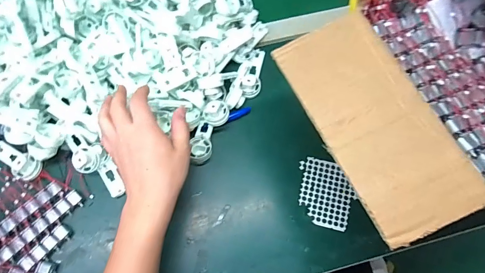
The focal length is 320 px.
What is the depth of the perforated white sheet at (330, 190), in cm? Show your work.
Edges: (328, 160), (328, 229)
Physical span ≈ 11.0 cm
Apparent span = 229 - 160 = 69 px
Depth = focal length * physical span / apparent span = 320 * 11.0 / 69 = 51.0 cm
